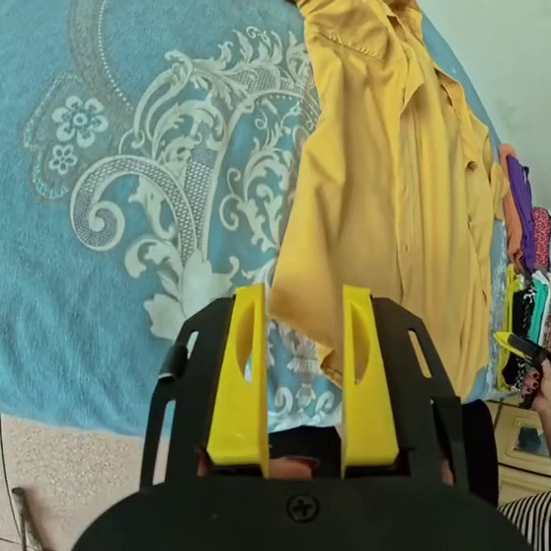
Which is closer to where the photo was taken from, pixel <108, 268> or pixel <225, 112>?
Pixel <108, 268>.

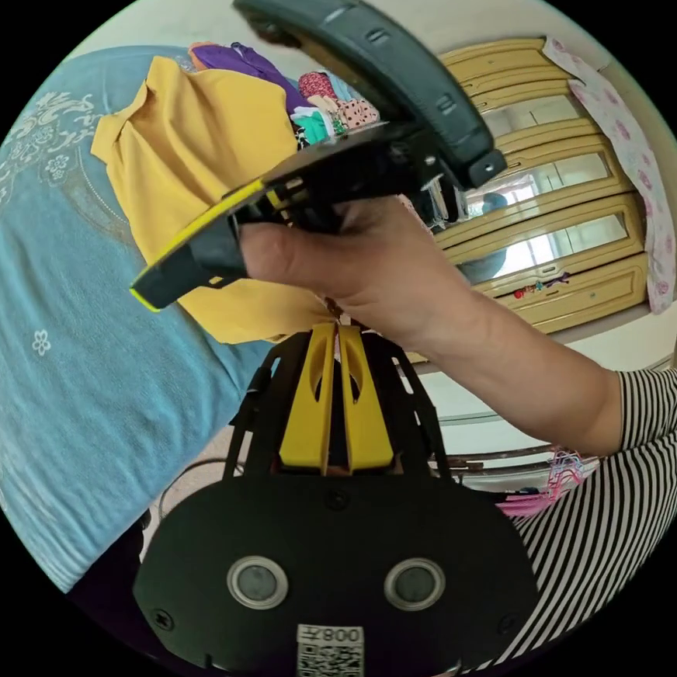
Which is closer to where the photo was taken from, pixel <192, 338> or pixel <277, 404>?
Pixel <277, 404>.

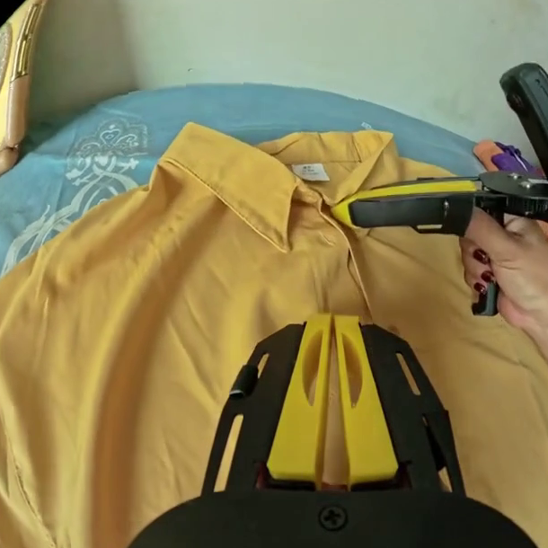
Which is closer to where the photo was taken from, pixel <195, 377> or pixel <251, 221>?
Pixel <195, 377>.

